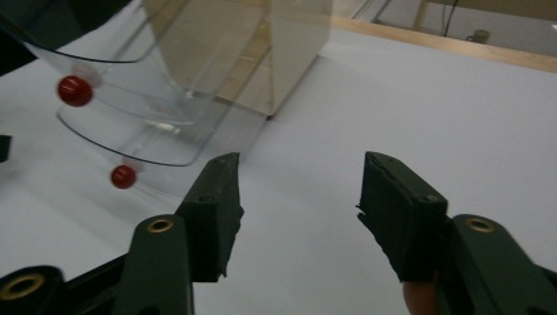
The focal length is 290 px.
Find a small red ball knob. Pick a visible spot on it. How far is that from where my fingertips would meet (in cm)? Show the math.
Where the fingertips would meet: pixel (300, 173), depth ≈ 11.2 cm
Small red ball knob: pixel (122, 176), depth ≈ 19.9 cm
Ahead = object depth - fingertip depth = 19.9 - 11.2 = 8.7 cm
Right of the fingertips ≈ -11.8 cm
Down from the fingertips ≈ 0.7 cm
Distance = √(ahead² + right² + down²) = √(8.7² + (-11.8)² + 0.7²) = 14.7 cm
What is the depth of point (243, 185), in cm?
23.3
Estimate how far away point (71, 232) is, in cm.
21.0
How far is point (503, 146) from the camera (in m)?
0.250
